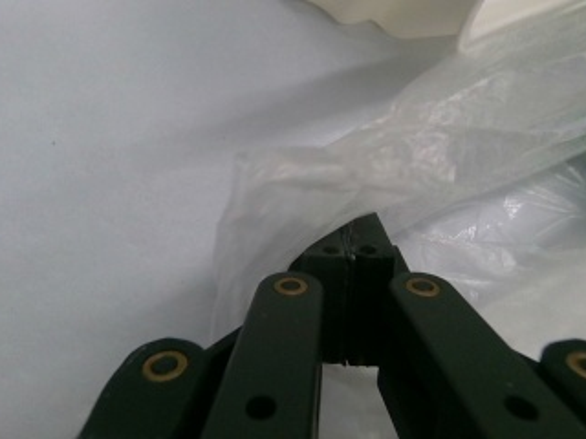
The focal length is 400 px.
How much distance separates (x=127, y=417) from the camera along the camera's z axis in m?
0.05

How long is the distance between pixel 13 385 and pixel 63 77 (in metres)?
0.07

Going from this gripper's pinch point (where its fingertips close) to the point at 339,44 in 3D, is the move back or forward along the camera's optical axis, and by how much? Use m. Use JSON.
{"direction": "forward", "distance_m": 0.023}

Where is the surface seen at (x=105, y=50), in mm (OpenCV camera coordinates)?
(-51, -46, 107)

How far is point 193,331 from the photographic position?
0.313ft

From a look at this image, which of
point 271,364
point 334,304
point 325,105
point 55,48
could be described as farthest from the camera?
point 325,105

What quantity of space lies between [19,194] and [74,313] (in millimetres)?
31

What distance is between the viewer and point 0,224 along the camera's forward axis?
88mm

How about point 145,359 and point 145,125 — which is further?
point 145,125

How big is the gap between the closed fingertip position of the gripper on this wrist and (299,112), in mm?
37

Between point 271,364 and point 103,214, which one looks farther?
point 103,214

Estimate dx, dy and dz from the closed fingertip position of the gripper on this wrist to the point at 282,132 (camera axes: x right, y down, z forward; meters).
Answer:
(-0.012, -0.027, 0.004)

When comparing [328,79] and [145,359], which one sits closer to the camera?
[145,359]

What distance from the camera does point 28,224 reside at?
90 millimetres

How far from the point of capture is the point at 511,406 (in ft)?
0.16

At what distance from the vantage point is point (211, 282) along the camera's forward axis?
9.3cm

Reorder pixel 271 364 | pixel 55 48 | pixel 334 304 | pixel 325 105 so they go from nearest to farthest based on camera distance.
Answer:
pixel 271 364, pixel 334 304, pixel 55 48, pixel 325 105

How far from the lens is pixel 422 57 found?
142mm

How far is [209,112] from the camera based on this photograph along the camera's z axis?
0.11 meters

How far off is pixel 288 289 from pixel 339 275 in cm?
1.2

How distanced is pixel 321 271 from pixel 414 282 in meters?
0.02

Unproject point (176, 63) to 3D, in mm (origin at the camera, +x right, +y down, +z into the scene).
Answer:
(-33, -45, 113)

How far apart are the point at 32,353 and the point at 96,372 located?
0.045 feet

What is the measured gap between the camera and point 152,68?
111 millimetres

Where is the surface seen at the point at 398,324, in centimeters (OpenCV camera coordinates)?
(1.8, 1.8, 7.0)

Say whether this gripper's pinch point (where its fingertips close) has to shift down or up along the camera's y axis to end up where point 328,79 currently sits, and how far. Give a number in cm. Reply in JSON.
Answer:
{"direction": "up", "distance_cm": 4.8}
